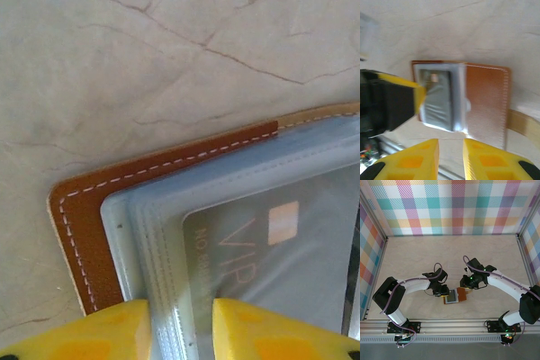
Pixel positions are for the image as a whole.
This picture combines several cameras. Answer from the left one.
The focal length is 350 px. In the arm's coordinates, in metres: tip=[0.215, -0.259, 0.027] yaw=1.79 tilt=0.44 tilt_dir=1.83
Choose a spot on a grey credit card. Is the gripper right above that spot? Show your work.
Grey credit card: pixel (291, 254)
Where the gripper would land: (180, 316)
Gap right in the picture ≈ 0.030 m
Gap up in the picture ≈ 0.015 m
Picture right, in the arm's axes = (cos(yaw), sin(yaw)) = (cos(1.79), sin(1.79)) = (-0.217, 0.976)
Picture up, in the arm's axes = (-sin(yaw), cos(yaw)) = (-0.976, -0.217)
Move = gap right · picture right + gap up · picture up = 0.030 · (-0.217, 0.976) + 0.015 · (-0.976, -0.217) = (-0.021, 0.026) m
Goal = tip + move = (0.215, -0.259) + (-0.021, 0.026) = (0.194, -0.233) m
Distance to move = √((-0.021)² + 0.026²) = 0.033 m
Lined up (within 0.02 m)? 0.033 ≥ 0.02, so no
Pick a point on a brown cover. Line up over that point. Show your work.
Brown cover: pixel (75, 227)
Where the gripper would land: (180, 316)
Gap right in the picture ≈ -0.022 m
Gap up in the picture ≈ 0.030 m
Picture right, in the arm's axes = (cos(yaw), sin(yaw)) = (cos(1.79), sin(1.79)) = (-0.217, 0.976)
Picture up, in the arm's axes = (-sin(yaw), cos(yaw)) = (-0.976, -0.217)
Move = gap right · picture right + gap up · picture up = -0.022 · (-0.217, 0.976) + 0.030 · (-0.976, -0.217) = (-0.025, -0.028) m
Goal = tip + move = (0.215, -0.259) + (-0.025, -0.028) = (0.190, -0.287) m
Distance to move = √((-0.025)² + (-0.028)²) = 0.038 m
Already lined up (within 0.02 m)? 0.038 ≥ 0.02, so no
